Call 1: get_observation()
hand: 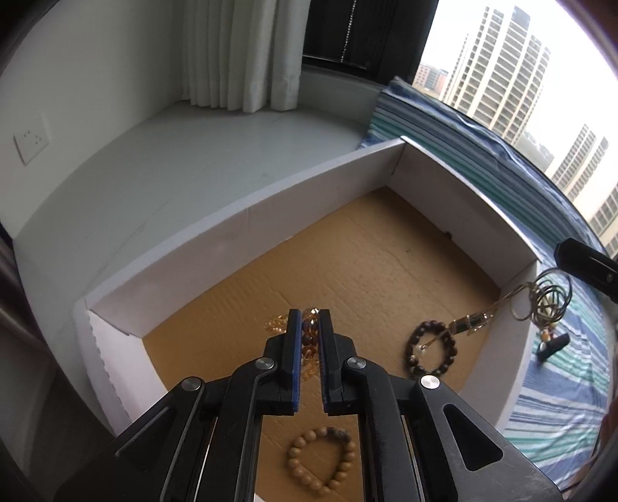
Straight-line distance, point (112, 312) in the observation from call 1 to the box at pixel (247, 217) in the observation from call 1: 15 cm.
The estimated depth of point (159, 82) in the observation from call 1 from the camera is 46 cm.
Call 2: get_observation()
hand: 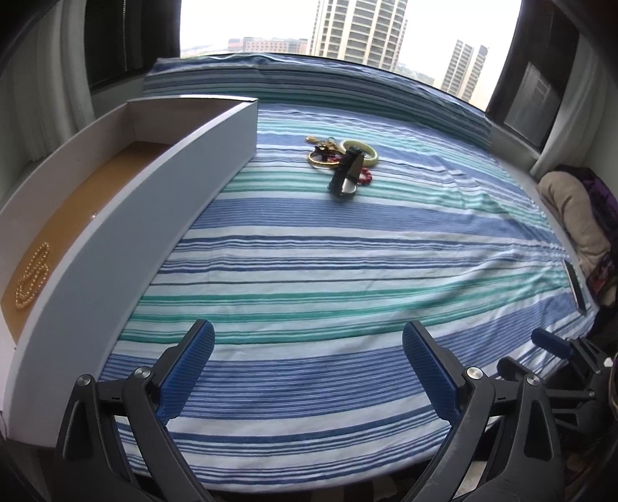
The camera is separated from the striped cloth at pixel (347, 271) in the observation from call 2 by 26 cm.
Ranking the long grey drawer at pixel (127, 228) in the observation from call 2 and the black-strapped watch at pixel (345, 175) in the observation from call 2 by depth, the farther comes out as the black-strapped watch.
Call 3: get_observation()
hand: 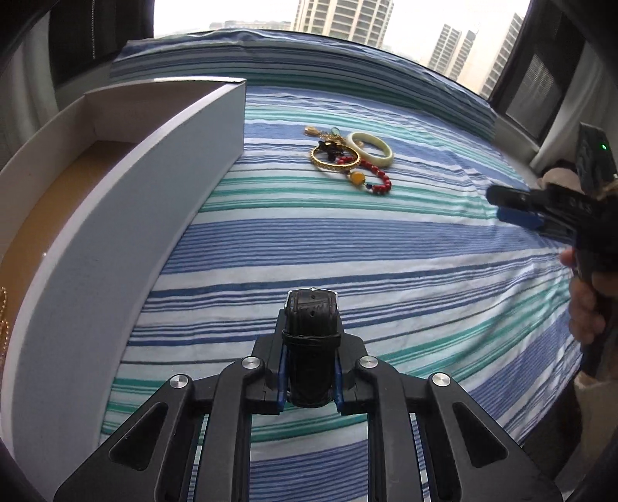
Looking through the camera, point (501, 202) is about 15 cm away.
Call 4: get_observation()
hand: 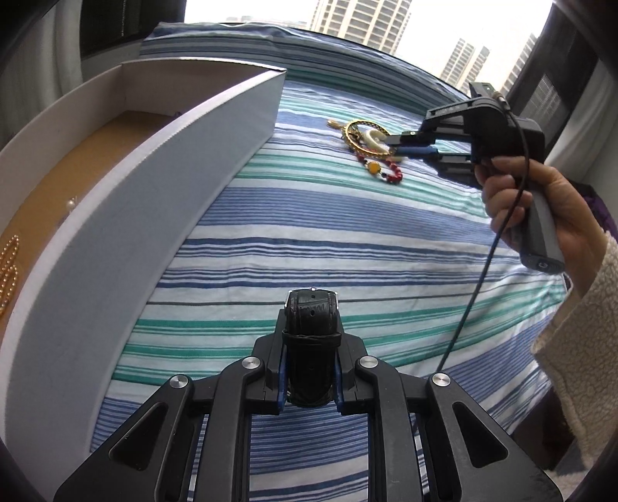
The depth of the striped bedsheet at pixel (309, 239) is 22 cm.
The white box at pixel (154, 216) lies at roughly 13 cm from the camera.
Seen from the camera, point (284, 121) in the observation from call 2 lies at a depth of 48 cm.
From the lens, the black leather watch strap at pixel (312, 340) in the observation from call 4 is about 8 cm away.
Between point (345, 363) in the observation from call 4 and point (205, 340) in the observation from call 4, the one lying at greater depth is point (205, 340) in the observation from call 4.
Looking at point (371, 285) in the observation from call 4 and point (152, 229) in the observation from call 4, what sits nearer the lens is point (152, 229) in the observation from call 4.
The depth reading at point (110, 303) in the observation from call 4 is 11 cm.
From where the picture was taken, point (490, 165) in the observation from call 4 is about 16 cm away.
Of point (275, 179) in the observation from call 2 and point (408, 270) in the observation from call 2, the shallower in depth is point (408, 270) in the observation from call 2.
